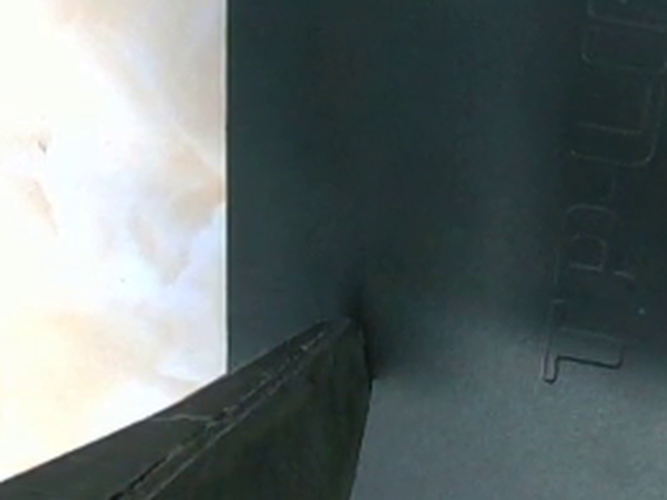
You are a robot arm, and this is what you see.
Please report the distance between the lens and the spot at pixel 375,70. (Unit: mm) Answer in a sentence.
From the viewpoint of this photo, the spot at pixel 375,70 is 139 millimeters away.

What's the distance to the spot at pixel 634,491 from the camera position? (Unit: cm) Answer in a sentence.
The camera sees the spot at pixel 634,491 at a depth of 15.1 centimeters.

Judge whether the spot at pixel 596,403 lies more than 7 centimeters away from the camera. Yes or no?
yes

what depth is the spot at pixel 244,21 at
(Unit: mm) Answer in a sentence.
Measured from the camera, the spot at pixel 244,21 is 142 millimeters away.

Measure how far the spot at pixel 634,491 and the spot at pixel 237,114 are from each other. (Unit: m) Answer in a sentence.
The distance of the spot at pixel 634,491 from the spot at pixel 237,114 is about 0.073 meters.

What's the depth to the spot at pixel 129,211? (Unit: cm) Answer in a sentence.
Along the camera's viewing axis, the spot at pixel 129,211 is 19.2 centimeters out.

